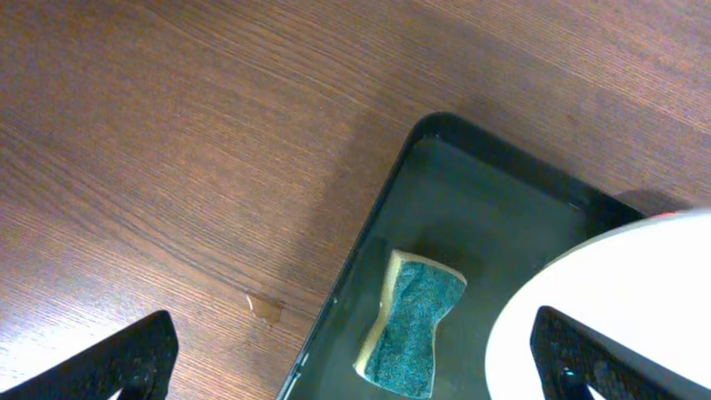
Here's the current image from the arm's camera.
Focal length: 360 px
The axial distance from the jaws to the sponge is 126mm.
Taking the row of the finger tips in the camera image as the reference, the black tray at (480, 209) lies above it.
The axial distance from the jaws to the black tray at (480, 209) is 181mm.
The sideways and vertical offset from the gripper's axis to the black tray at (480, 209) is 98mm to the right and 59mm down.
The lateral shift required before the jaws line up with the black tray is 98mm to the right.
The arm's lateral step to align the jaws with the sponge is 47mm to the right.
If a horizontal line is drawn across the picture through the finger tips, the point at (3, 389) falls below it.
